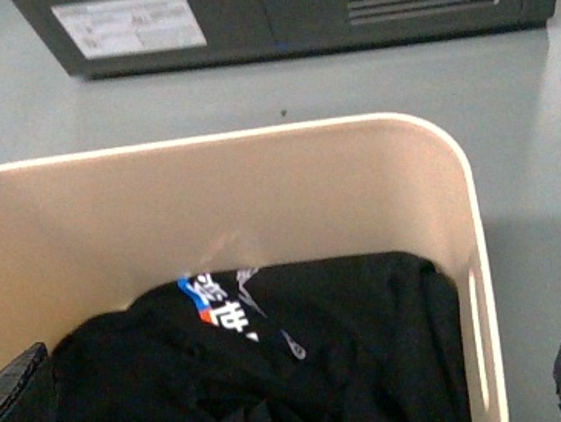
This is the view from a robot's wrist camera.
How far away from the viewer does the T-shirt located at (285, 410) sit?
It's about 44.4 centimetres away.

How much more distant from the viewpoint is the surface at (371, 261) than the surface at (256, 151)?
Approximately 10.2 centimetres.

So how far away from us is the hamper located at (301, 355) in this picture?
Maybe 47.7 centimetres.

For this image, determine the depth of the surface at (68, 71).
About 75.8 centimetres from the camera.

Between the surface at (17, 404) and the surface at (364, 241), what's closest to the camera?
I'd say the surface at (17, 404).

